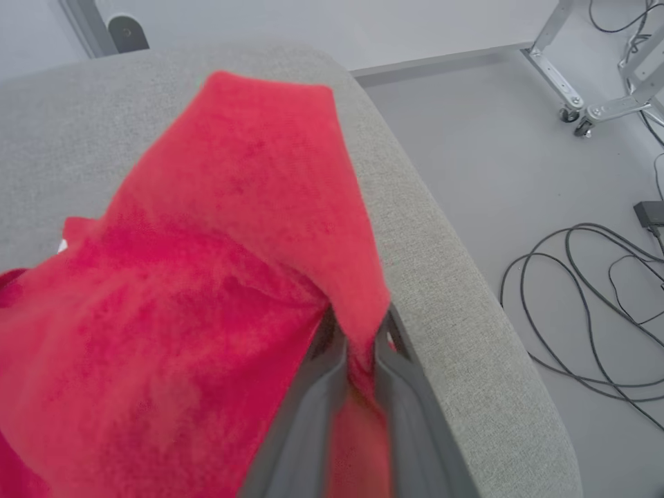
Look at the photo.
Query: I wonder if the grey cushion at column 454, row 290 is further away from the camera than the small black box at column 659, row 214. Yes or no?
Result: No.
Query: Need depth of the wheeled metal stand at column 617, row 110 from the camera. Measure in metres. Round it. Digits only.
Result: 0.74
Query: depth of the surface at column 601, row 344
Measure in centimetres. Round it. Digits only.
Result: 56
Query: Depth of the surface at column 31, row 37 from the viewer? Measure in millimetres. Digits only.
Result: 399
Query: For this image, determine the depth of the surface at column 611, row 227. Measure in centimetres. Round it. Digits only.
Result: 68
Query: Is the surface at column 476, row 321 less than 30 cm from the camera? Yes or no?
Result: Yes.
